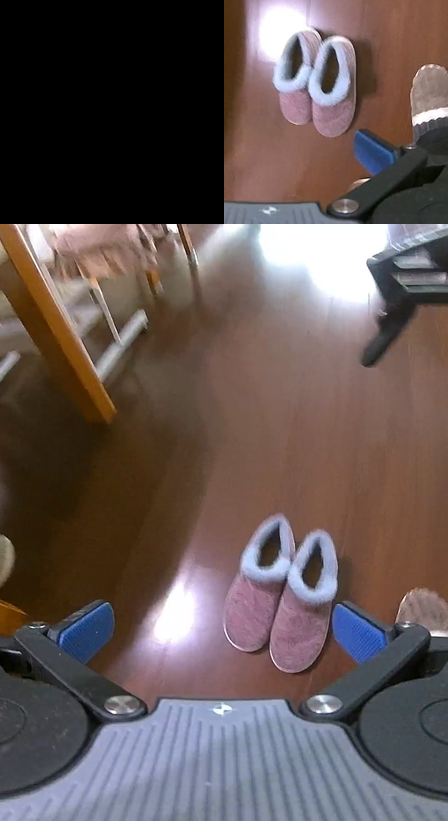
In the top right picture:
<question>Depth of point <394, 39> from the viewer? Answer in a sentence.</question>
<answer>The camera sees point <394, 39> at a depth of 24.3 in.</answer>
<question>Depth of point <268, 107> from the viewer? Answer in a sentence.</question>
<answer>The camera sees point <268, 107> at a depth of 28.9 in.</answer>
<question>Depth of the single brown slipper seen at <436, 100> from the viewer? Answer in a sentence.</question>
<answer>The camera sees the single brown slipper seen at <436, 100> at a depth of 21.2 in.</answer>
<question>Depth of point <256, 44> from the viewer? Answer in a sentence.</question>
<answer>The camera sees point <256, 44> at a depth of 26.9 in.</answer>
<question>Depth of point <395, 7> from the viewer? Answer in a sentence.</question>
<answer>The camera sees point <395, 7> at a depth of 23.3 in.</answer>
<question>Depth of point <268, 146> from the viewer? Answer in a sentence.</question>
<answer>The camera sees point <268, 146> at a depth of 30.4 in.</answer>
